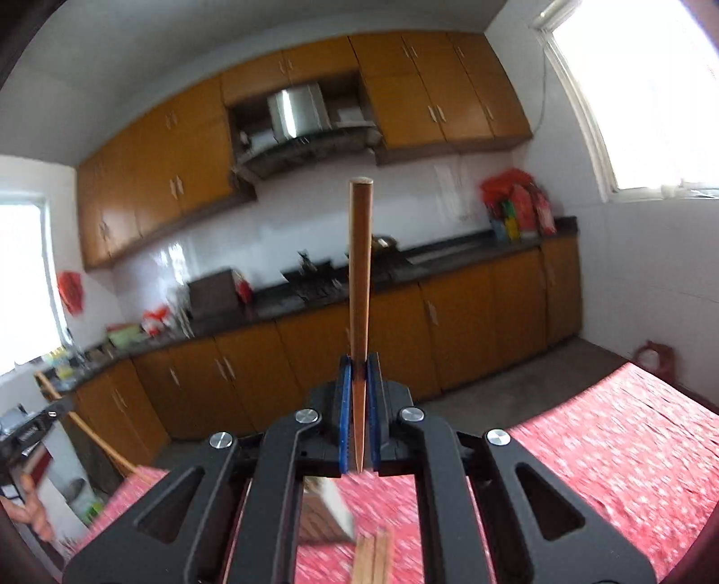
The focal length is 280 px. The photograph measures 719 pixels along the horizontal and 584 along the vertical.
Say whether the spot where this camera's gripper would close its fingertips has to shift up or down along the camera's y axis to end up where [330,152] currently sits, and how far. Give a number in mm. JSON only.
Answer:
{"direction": "up", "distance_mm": 922}

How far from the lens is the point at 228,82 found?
129.5cm

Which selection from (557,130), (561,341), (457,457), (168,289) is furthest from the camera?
(168,289)

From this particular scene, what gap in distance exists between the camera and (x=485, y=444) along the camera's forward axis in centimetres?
6.1

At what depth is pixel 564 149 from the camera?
1.225 m

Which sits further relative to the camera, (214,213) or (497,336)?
(214,213)

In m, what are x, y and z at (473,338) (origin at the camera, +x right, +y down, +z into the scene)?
(0.642, 0.260, 1.445)

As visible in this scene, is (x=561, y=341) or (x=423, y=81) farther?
(x=561, y=341)

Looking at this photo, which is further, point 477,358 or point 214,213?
point 214,213

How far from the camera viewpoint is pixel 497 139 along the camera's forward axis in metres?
1.520

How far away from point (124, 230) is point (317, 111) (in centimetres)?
156.8

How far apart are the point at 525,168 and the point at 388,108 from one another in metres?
1.159

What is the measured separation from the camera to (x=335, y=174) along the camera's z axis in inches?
71.20

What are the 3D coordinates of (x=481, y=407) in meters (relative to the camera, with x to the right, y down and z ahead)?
(0.665, 0.626, 1.303)

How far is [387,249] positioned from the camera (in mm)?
1531

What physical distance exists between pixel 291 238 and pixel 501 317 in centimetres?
144.2

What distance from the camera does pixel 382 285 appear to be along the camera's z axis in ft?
4.483

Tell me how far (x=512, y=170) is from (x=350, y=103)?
1.312 meters

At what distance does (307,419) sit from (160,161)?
205.3cm

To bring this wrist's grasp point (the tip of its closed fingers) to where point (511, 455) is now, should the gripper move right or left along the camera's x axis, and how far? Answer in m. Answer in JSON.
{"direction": "right", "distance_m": 0.038}

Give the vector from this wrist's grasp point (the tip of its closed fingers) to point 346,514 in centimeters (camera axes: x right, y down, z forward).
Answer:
(-1.8, 26.9, 16.1)

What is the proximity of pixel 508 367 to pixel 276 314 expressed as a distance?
4.715 feet

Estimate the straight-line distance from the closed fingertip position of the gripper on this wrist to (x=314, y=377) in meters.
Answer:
1.384

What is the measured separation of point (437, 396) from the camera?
1.516 metres

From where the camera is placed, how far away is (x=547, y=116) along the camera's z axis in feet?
4.041

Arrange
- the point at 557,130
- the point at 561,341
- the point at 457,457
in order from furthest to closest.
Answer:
the point at 561,341 → the point at 557,130 → the point at 457,457

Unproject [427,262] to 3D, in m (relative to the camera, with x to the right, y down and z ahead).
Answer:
(0.415, -0.182, 1.651)
